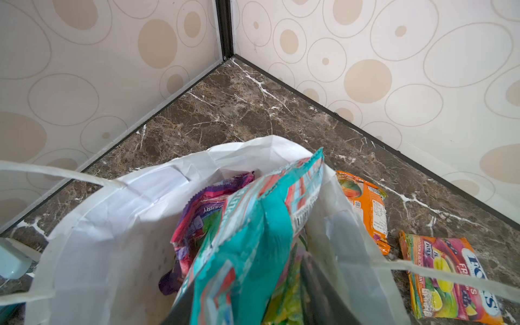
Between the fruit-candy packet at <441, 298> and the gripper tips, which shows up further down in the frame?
the fruit-candy packet at <441, 298>
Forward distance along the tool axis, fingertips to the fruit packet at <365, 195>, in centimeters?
24.3
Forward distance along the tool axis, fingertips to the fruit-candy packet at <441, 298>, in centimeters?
11.7
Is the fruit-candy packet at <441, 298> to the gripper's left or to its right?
right
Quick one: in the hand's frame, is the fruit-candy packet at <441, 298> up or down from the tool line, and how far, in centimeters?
down by 25.8
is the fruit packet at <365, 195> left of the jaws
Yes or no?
no
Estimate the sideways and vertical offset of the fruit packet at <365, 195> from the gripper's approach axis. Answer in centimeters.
right by 22.4 / down by 14.3
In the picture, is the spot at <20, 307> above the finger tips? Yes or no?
no
